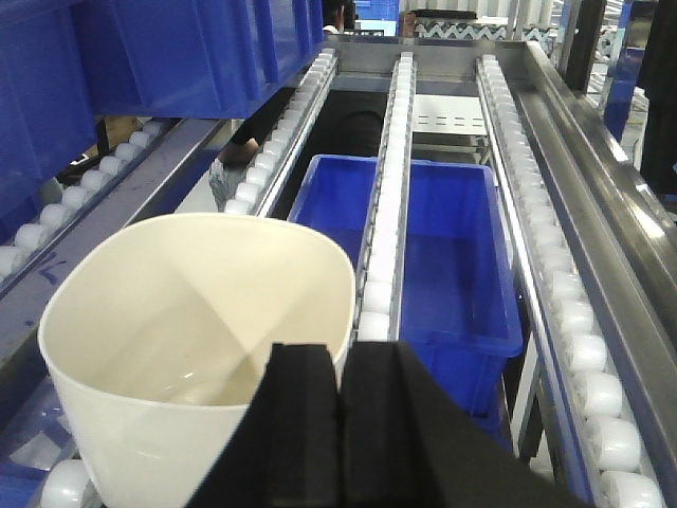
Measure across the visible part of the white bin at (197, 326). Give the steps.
True size ≈ 14.3 cm
Opposite edges: (73, 434), (310, 229)
Size in the image = √((310 - 73)² + (434 - 229)²) = 313 px
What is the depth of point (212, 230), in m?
0.297
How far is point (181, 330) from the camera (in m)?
0.312
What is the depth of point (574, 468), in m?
0.313
